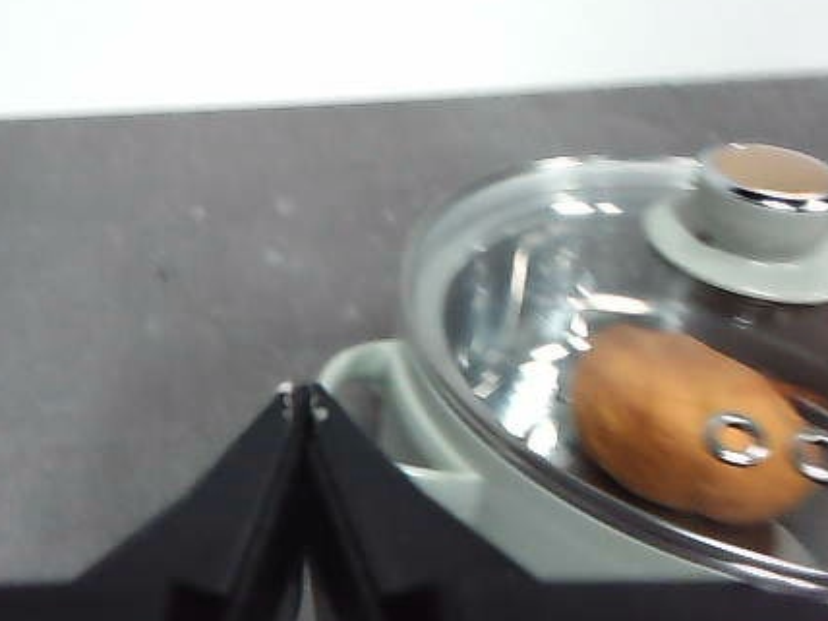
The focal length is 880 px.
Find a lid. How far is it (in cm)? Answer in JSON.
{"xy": [637, 333], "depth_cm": 36.5}
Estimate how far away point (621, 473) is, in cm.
32.5
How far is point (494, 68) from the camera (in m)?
0.850
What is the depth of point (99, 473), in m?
0.426
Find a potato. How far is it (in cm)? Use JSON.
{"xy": [676, 420], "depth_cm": 31.1}
